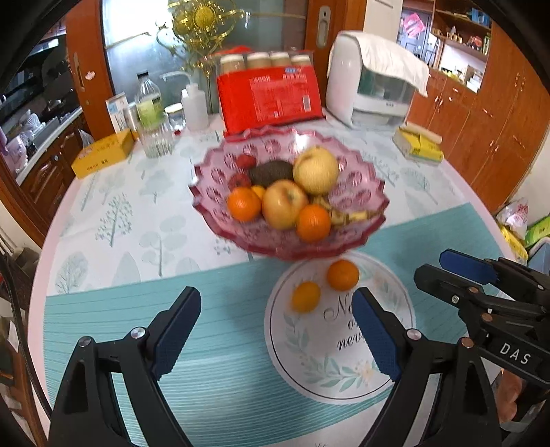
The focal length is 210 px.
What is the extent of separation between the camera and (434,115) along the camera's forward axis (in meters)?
1.347

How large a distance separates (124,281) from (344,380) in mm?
316

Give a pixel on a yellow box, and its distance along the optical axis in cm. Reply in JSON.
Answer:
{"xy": [102, 152], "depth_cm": 37.9}

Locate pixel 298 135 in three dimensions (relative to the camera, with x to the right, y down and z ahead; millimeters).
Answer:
(46, -181, 363)

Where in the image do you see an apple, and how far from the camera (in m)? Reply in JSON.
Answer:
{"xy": [284, 205], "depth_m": 0.262}

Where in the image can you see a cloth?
(393,56)

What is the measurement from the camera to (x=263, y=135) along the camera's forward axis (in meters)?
0.358

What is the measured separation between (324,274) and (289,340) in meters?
0.098

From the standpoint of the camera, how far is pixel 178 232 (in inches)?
11.70

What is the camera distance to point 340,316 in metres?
0.235

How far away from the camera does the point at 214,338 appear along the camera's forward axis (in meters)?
0.214

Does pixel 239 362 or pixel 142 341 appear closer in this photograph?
pixel 142 341

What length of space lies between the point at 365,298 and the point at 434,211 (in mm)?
400

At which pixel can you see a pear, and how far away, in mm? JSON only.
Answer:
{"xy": [316, 170], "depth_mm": 263}

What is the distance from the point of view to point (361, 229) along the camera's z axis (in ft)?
0.759

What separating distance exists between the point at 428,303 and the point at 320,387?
19.8 cm

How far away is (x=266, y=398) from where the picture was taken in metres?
0.176

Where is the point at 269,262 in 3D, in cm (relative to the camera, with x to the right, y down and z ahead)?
(-0.5, 3.9, 27.5)

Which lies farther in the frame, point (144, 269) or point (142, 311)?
point (144, 269)

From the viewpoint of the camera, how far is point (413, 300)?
0.244 m

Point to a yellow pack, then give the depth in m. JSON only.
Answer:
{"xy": [417, 146], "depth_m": 0.427}

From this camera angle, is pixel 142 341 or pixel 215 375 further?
pixel 215 375

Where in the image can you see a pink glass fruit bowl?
[372, 193]
